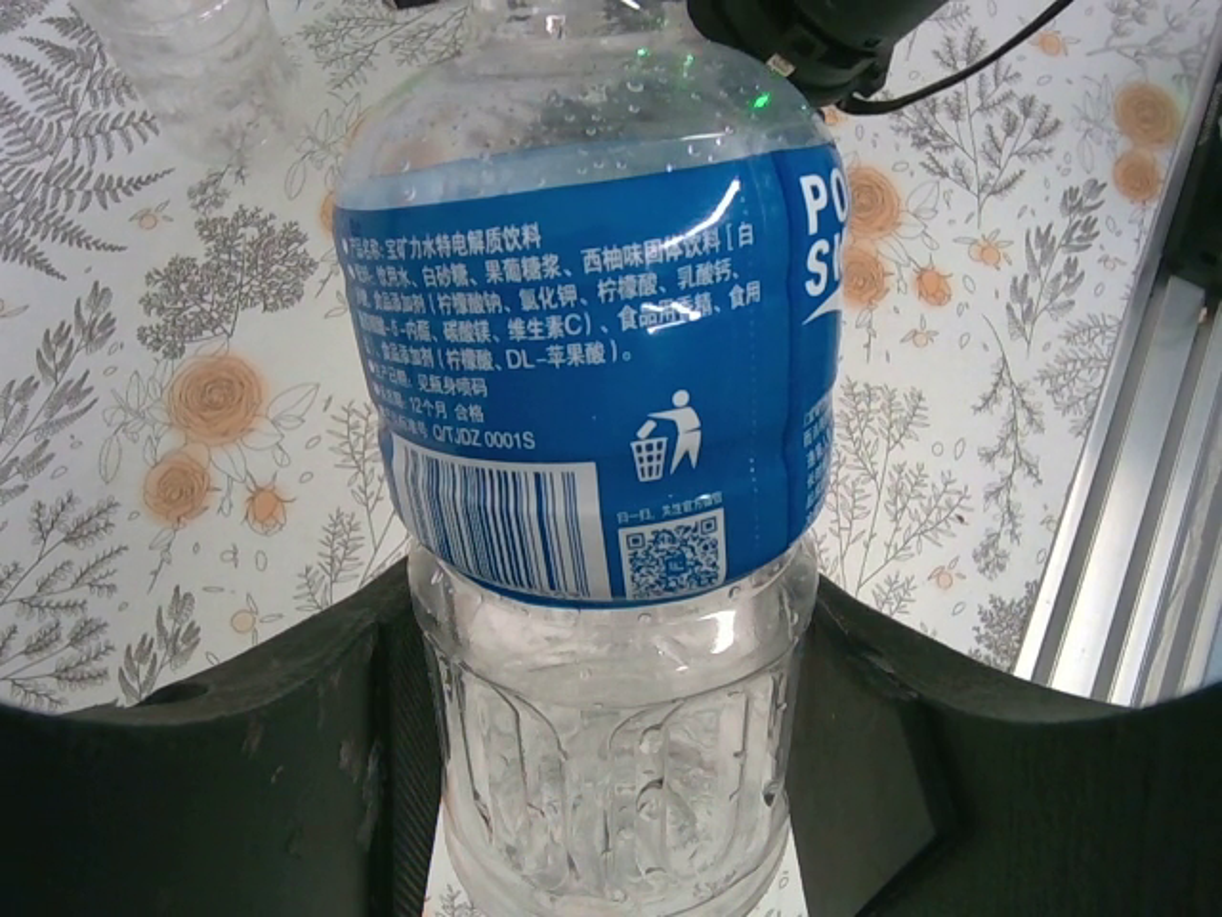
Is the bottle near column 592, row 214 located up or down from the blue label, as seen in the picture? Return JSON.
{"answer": "up"}
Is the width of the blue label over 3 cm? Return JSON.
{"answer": true}
